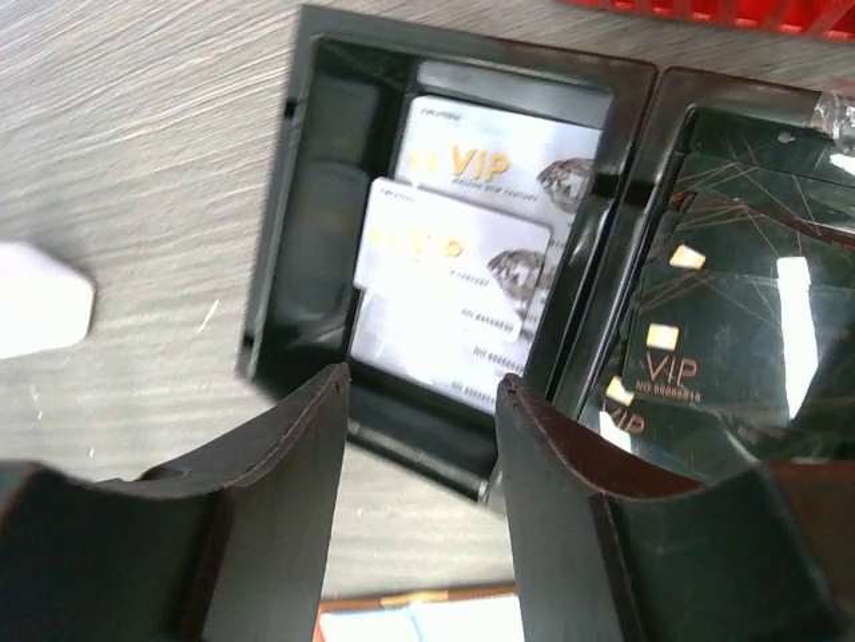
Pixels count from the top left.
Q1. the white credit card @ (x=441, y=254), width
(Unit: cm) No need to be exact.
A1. About 5 centimeters, judging by the image.

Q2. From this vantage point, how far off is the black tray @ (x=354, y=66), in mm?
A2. Maybe 202 millimeters.

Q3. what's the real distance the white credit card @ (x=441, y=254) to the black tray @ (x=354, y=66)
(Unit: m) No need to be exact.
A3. Roughly 0.09 meters in a straight line.

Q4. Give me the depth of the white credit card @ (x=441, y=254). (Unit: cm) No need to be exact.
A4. 24 centimeters, roughly.

